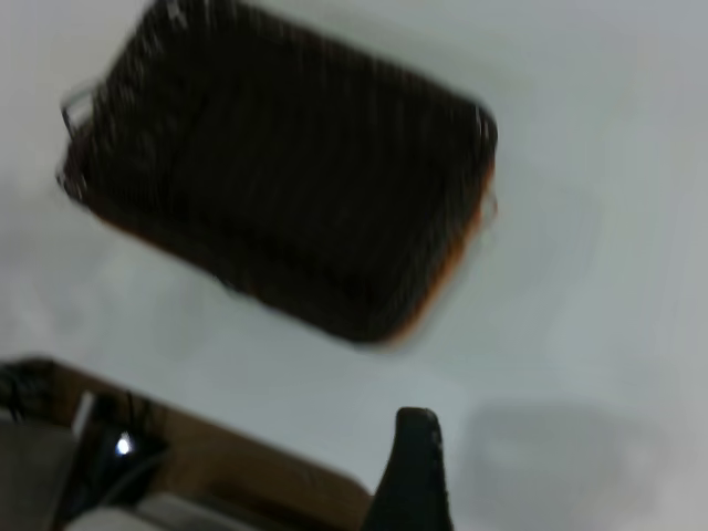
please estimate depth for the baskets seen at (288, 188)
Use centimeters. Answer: around 62.7 cm
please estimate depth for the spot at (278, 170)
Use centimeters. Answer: around 63.2 cm
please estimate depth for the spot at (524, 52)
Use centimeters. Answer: around 64.0 cm
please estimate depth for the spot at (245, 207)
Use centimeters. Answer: around 62.9 cm
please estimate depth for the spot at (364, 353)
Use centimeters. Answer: around 61.7 cm
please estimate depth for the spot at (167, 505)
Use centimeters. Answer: around 107.9 cm
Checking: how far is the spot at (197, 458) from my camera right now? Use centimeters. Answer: around 151.8 cm
